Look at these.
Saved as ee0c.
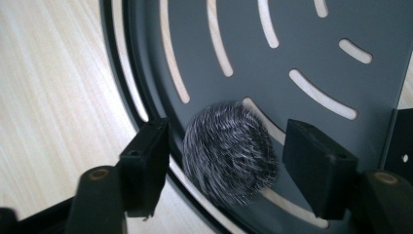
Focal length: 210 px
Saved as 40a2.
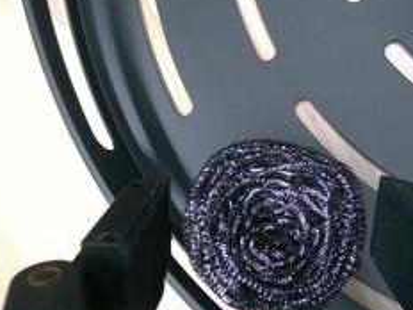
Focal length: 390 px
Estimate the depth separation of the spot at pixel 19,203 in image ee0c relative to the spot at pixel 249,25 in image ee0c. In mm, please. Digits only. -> 32
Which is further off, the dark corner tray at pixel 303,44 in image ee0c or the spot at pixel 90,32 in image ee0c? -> spot at pixel 90,32 in image ee0c
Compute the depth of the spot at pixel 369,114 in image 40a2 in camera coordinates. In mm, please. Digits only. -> 146
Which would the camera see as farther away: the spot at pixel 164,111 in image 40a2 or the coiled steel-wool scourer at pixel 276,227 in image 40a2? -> spot at pixel 164,111 in image 40a2
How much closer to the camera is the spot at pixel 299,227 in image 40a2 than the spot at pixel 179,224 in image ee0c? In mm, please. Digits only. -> 79
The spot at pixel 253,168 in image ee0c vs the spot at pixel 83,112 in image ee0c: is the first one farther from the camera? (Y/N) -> N
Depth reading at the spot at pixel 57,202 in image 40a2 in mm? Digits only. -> 177
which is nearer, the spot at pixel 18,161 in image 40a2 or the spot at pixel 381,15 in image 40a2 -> spot at pixel 381,15 in image 40a2
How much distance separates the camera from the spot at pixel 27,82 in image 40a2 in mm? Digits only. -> 183
